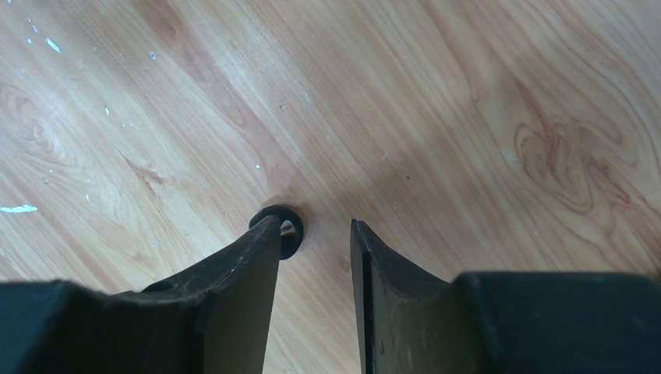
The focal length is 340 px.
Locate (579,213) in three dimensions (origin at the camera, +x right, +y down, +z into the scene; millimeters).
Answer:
(104, 12, 136)

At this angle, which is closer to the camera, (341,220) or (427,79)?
(427,79)

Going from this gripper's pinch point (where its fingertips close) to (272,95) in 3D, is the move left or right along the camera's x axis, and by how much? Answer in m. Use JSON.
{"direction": "left", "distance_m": 0.018}

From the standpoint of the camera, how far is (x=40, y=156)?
0.183m

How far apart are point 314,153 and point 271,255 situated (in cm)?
4.9

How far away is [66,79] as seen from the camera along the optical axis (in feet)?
0.541

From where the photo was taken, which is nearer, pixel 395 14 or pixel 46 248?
pixel 395 14

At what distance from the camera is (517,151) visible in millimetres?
134

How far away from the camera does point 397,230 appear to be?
0.508ft

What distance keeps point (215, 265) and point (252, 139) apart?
0.253 ft

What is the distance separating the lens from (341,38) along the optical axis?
13.4 centimetres

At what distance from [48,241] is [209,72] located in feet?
0.512

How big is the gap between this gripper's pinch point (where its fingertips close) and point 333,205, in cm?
1.5

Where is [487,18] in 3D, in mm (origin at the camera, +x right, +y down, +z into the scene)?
(59, -61, 121)

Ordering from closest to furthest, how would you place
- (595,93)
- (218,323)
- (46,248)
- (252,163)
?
(218,323)
(595,93)
(252,163)
(46,248)

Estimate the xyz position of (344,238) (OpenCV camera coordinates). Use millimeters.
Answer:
(9, 26, 162)

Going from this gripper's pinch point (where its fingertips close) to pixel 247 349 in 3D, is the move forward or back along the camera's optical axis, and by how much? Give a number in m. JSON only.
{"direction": "back", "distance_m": 0.056}

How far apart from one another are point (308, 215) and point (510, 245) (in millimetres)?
92

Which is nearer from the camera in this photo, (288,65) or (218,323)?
(218,323)

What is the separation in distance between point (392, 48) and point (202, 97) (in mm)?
87

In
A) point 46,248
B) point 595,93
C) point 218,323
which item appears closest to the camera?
point 218,323

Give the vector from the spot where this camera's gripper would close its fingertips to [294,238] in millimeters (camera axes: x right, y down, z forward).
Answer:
(-10, 8, 14)

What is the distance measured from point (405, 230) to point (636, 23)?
0.110 metres

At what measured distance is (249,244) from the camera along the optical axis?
0.109m

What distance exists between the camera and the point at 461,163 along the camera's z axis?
0.140m

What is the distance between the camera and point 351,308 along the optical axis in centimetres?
17.4

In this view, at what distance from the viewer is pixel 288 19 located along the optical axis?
0.444ft
